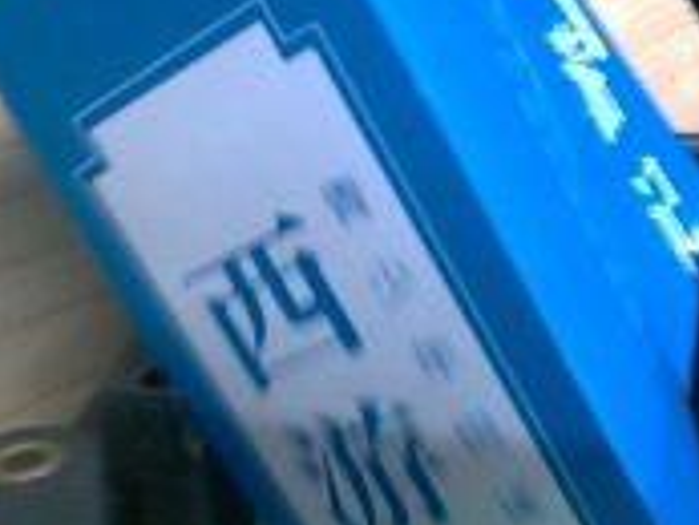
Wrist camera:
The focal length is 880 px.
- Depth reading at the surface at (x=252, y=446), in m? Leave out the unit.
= 0.073
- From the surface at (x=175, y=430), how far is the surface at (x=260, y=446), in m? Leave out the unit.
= 0.008
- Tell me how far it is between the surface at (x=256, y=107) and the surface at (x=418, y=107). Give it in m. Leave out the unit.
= 0.012
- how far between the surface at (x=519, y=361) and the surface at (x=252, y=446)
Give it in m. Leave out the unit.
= 0.023
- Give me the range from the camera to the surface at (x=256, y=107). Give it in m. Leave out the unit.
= 0.064
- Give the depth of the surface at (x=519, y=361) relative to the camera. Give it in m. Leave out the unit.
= 0.065
